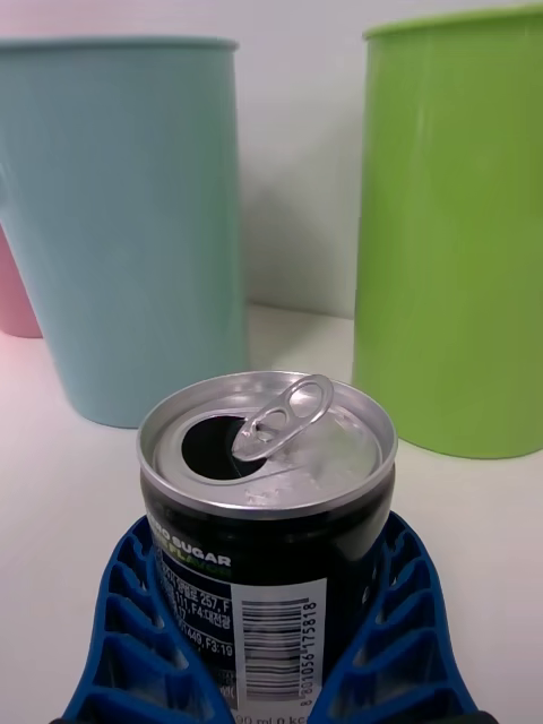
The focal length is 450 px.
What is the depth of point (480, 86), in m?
0.17
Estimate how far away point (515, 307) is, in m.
0.21
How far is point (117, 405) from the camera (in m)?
0.30
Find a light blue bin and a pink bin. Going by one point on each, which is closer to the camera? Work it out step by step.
Light blue bin: at (119, 197), depth ≈ 22.6 cm
Pink bin: at (16, 312), depth ≈ 40.8 cm
Compare the depths: 22.6 < 40.8
Closer to the camera: light blue bin
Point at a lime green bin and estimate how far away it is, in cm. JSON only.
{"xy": [449, 298], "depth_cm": 22.5}
